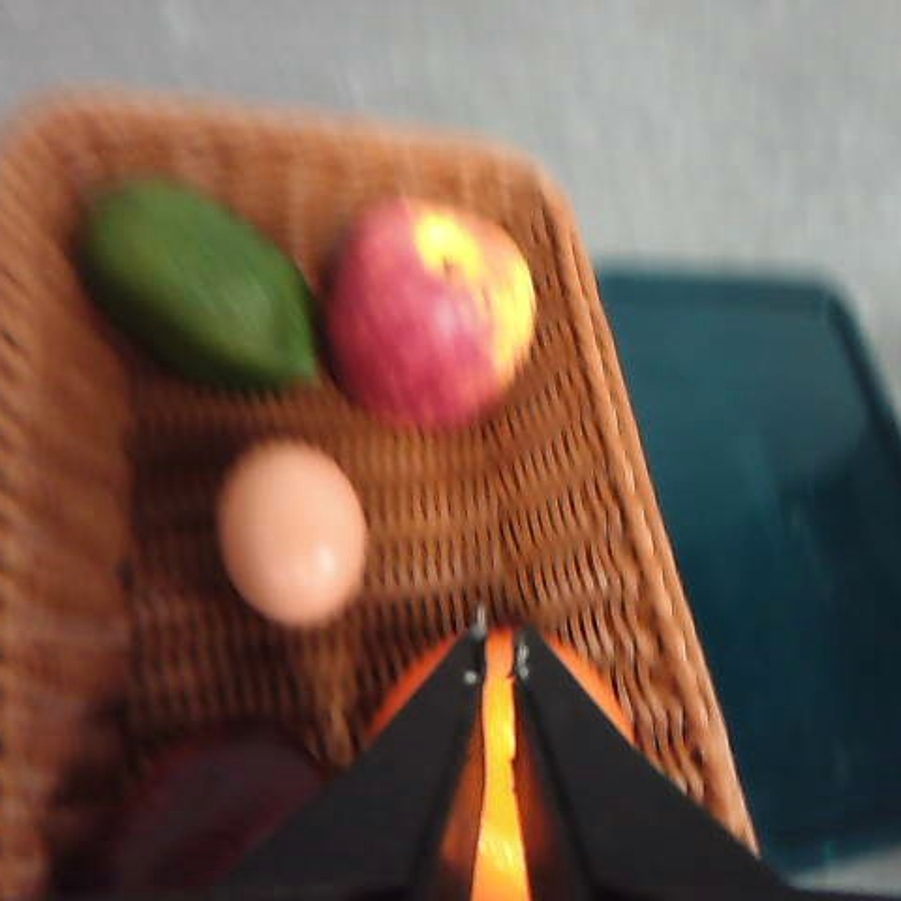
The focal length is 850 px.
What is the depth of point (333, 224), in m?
0.328
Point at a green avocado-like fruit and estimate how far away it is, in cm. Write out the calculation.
Pixel: (177, 271)
Opposite edges: (152, 351), (254, 229)
Size in pixels = sqrt((254 - 152)**2 + (351 - 229)**2) = 159 px
Physical size ~ 5.2 cm
Depth = focal length * physical size / size in pixels = 850 * 5.2 / 159 = 27.8 cm
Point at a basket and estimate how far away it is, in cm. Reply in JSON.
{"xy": [111, 642], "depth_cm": 25.1}
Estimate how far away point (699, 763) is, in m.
0.257
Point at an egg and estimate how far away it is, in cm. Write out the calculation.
Pixel: (290, 515)
Opposite edges: (292, 442), (292, 626)
Size in pixels = 626 - 442 = 184 px
Physical size ~ 5.8 cm
Depth = focal length * physical size / size in pixels = 850 * 5.8 / 184 = 26.8 cm
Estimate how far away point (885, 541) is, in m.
0.399
